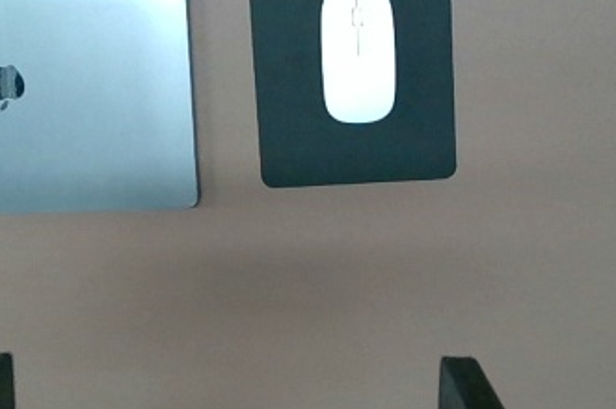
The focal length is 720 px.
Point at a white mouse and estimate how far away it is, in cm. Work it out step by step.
Pixel: (356, 10)
Endpoints: (323, 54), (394, 52)
Apparent span = √((394 - 323)² + (54 - 52)²) = 71 px
True span ≈ 5.8 cm
Depth = focal length × true span / apparent span = 720 × 5.8 / 71 = 58.8 cm
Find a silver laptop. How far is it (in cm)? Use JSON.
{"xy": [4, 88], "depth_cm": 59.9}
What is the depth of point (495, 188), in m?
0.60
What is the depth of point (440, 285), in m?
0.61
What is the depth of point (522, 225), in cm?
60.6
